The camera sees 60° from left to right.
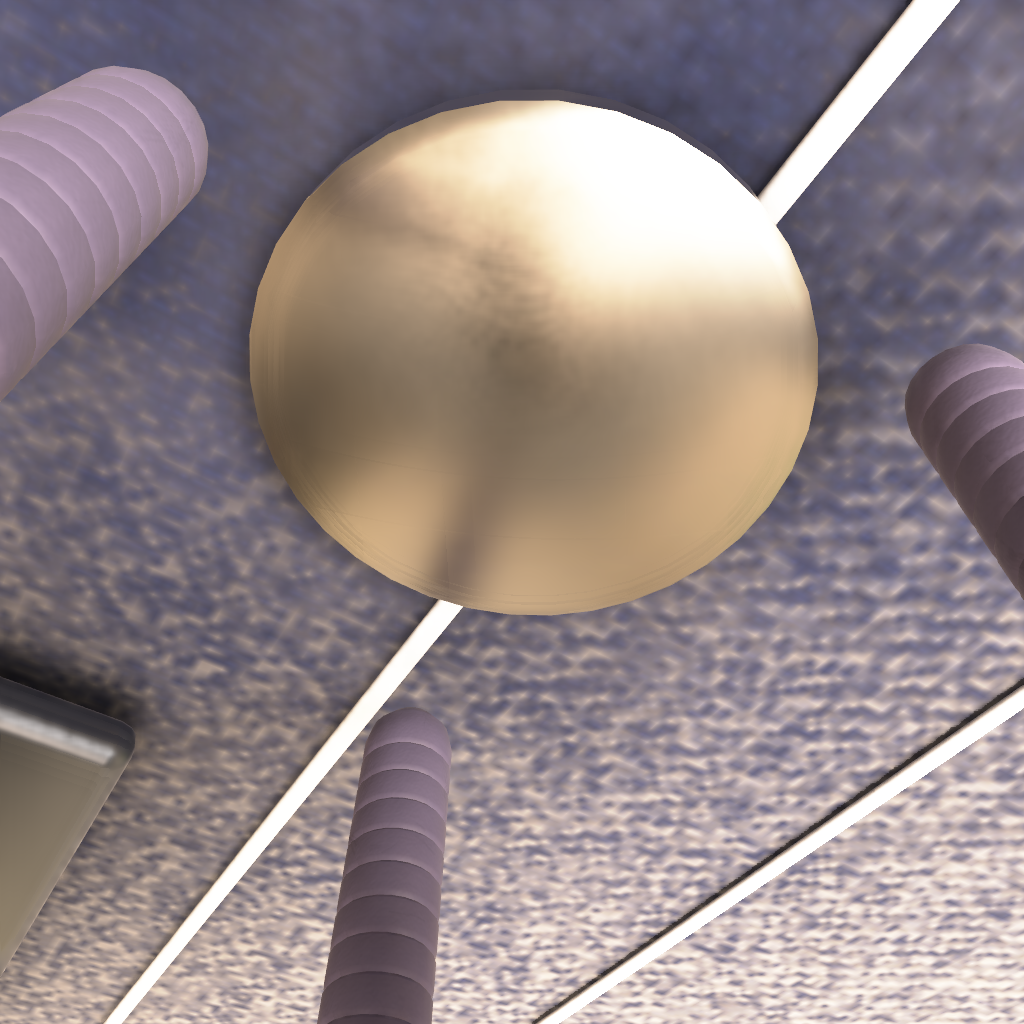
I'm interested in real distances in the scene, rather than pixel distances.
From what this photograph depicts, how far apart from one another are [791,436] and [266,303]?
8.4 cm

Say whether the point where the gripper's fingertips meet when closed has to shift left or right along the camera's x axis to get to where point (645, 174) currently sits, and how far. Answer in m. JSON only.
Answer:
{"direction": "right", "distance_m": 0.018}

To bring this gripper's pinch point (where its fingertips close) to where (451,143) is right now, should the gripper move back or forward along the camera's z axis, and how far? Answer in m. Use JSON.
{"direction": "back", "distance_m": 0.023}

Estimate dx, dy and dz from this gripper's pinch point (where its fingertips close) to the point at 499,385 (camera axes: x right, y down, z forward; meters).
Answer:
(-0.002, -0.011, -0.003)

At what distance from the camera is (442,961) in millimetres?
269

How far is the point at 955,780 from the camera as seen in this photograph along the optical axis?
215 mm

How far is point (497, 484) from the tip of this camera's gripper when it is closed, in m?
0.009

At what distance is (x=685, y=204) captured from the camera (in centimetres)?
12.0

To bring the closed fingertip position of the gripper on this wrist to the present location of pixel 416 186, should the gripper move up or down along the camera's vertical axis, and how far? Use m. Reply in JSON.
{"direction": "up", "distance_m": 0.035}

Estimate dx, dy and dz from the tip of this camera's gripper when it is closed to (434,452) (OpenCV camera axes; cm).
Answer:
(-1.3, -0.1, 0.4)

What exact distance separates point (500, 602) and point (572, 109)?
8.5 centimetres

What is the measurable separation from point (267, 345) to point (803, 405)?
0.084 m

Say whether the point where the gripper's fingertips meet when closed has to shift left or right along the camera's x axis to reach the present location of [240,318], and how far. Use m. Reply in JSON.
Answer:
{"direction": "left", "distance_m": 0.044}

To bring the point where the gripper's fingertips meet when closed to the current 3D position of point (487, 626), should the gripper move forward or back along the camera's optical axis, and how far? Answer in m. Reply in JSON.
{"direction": "forward", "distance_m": 0.044}

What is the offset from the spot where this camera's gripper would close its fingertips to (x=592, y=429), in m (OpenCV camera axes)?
(0.013, -0.004, 0.001)

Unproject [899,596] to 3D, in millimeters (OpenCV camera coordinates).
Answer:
(79, 17, 179)

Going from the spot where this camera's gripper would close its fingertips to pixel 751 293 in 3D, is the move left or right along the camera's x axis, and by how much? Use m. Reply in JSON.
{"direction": "right", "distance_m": 0.035}

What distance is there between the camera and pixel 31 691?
0.185 metres

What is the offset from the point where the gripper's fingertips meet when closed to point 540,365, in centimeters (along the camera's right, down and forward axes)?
(0.4, -1.3, -0.5)

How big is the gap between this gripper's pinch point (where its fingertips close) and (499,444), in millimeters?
4
